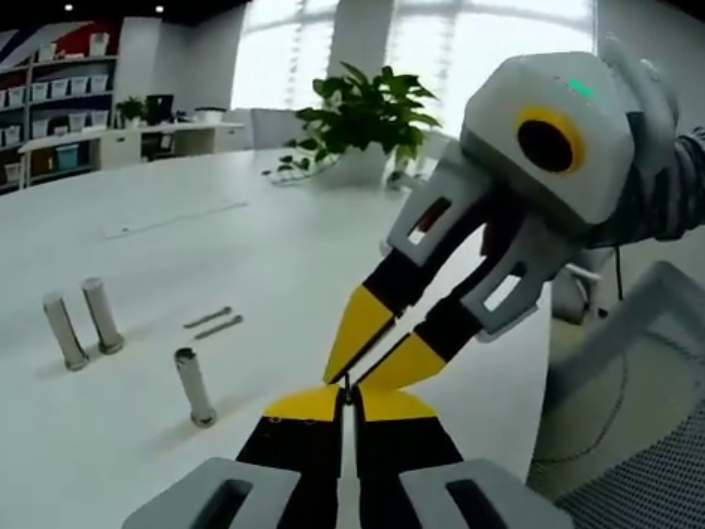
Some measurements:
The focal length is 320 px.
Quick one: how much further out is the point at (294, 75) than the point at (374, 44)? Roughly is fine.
0.7 m
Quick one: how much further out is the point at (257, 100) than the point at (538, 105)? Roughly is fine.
3.4 m
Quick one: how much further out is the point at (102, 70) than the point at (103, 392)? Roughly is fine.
2.6 m
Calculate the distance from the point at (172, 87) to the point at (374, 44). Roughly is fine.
3.5 m
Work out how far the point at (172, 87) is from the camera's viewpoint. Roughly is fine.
3.9 m
